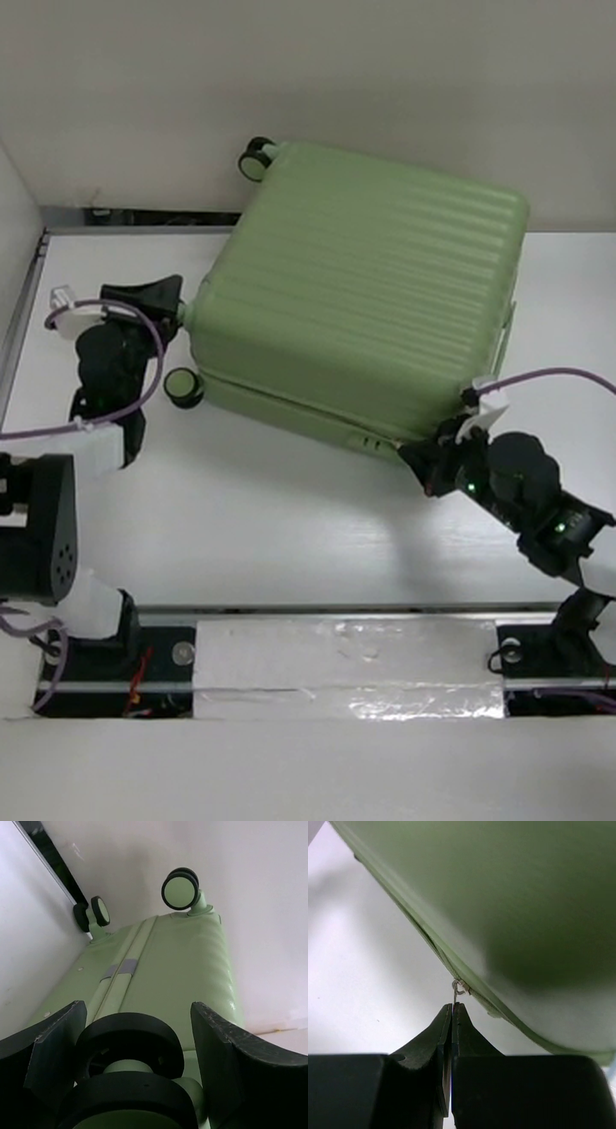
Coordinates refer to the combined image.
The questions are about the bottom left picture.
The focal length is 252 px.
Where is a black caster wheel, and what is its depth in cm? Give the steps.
Pixel: (130, 1042)
Edges: (76, 1047), (180, 1045)
Apparent size = √((180 - 76)² + (1047 - 1045)²) = 104 px
Actual size ≈ 4.7 cm
Distance = focal length × actual size / apparent size = 252 × 4.7 / 104 = 11.4 cm
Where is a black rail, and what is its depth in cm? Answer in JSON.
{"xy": [53, 853], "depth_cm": 43.1}
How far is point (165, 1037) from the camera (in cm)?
11.0
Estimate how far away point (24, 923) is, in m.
0.334
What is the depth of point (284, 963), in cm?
65.3
